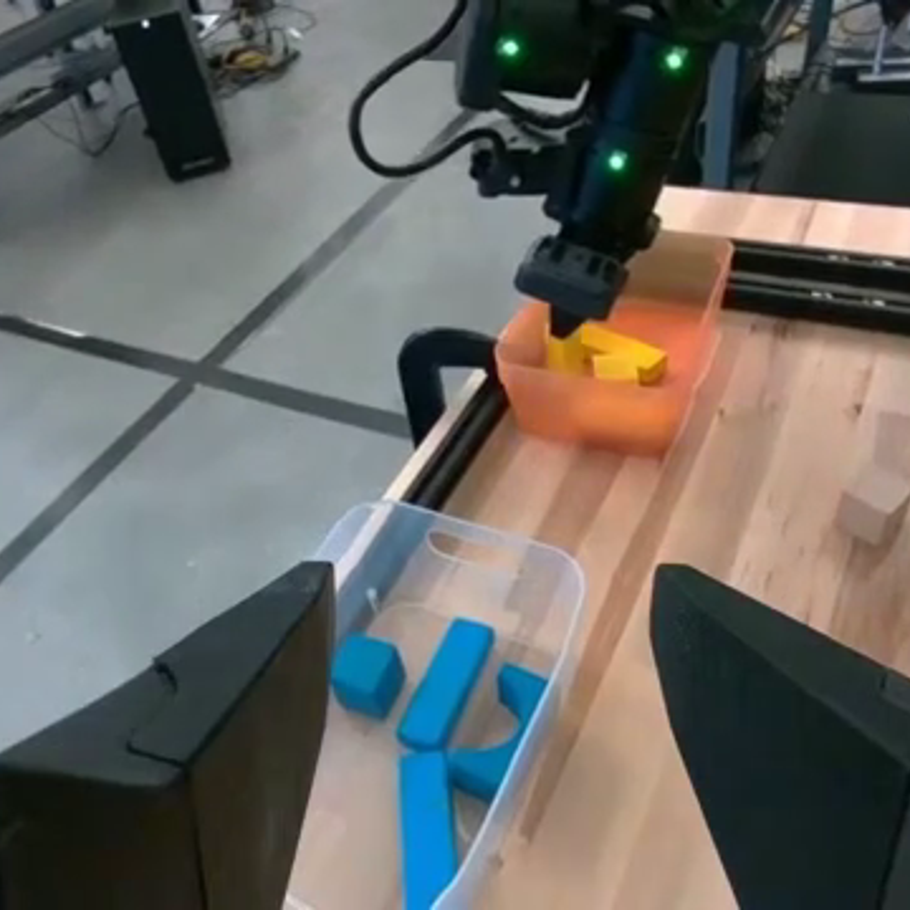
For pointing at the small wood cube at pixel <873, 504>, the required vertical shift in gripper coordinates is down.
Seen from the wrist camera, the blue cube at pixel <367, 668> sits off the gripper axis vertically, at 194 millimetres down.
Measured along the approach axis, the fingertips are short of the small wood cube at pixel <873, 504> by 330 millimetres.
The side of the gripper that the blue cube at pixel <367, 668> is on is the left.
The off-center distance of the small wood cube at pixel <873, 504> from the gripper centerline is 238 millimetres right.
